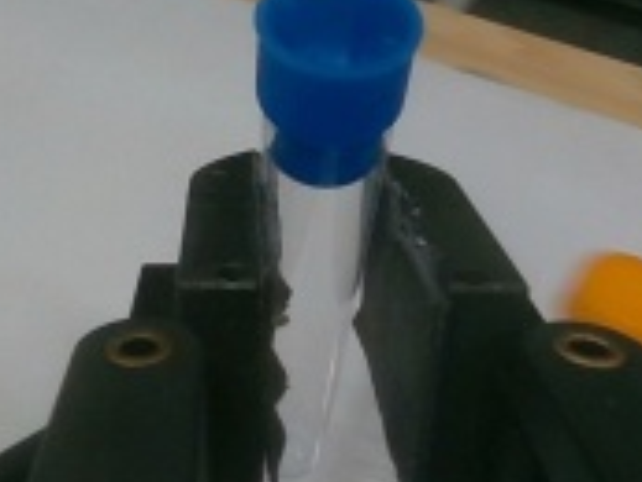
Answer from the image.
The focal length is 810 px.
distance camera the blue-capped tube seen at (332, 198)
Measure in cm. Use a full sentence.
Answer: The camera sees the blue-capped tube seen at (332, 198) at a depth of 7.7 cm.
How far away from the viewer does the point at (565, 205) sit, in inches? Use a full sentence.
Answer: The z-distance from the camera to the point at (565, 205) is 14.3 in.
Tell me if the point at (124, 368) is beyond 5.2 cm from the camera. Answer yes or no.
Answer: yes
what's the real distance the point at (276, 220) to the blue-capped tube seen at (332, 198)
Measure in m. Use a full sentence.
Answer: Between the point at (276, 220) and the blue-capped tube seen at (332, 198), the distance is 0.007 m.
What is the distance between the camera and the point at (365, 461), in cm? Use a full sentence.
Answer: The distance from the camera to the point at (365, 461) is 25.8 cm.
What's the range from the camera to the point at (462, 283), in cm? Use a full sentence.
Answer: The point at (462, 283) is at a depth of 7.8 cm.
